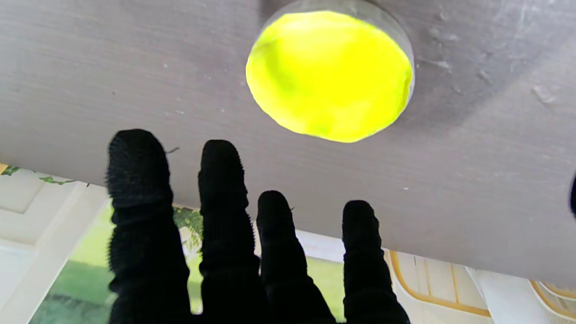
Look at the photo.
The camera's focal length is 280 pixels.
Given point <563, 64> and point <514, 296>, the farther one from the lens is point <514, 296>.
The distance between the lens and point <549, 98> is 154 millimetres.
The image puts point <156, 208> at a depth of 90 millimetres.
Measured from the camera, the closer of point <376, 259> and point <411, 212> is point <376, 259>.
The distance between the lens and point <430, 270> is 506 millimetres.
